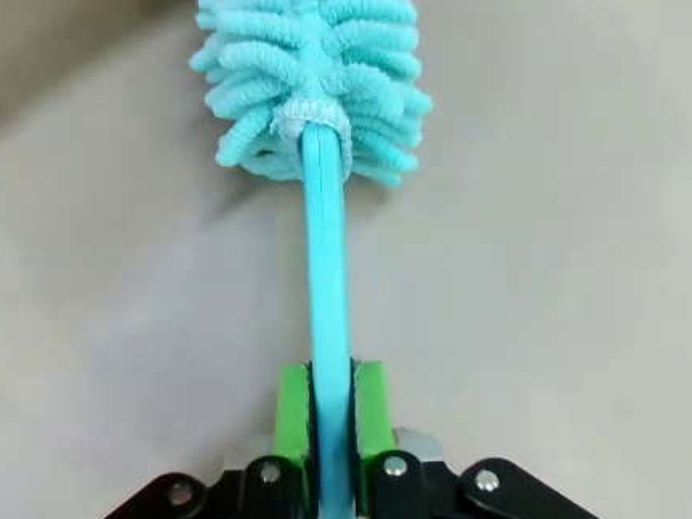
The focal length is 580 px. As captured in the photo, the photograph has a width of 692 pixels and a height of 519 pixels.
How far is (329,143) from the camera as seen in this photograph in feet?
0.475

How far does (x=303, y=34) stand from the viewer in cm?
14.7

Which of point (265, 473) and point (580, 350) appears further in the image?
point (580, 350)

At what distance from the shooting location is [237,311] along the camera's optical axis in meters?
0.203

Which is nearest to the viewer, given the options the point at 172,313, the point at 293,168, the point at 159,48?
the point at 293,168

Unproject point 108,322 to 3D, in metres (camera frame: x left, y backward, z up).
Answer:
(0.085, -0.195, -0.023)

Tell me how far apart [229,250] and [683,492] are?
217 mm

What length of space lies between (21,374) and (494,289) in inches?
7.07

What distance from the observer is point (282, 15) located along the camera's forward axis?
0.495ft

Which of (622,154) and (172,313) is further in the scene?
(622,154)

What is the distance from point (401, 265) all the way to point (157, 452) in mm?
111

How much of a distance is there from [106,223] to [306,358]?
8.9cm

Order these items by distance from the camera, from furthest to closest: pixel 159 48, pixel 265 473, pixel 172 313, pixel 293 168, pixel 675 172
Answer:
pixel 675 172 > pixel 159 48 > pixel 172 313 > pixel 293 168 > pixel 265 473

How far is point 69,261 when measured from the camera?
19.8 centimetres

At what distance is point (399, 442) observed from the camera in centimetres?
11.5

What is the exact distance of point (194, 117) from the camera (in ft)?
0.717

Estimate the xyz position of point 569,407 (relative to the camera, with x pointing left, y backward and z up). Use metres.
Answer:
(-0.088, -0.212, -0.058)

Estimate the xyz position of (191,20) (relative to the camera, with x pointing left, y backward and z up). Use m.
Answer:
(0.066, -0.230, 0.103)

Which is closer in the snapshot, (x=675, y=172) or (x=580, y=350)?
(x=580, y=350)

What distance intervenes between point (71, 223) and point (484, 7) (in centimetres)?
20.6

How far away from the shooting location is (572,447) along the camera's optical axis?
0.208 meters

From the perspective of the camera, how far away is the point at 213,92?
153 millimetres

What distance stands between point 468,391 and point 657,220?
0.120 metres
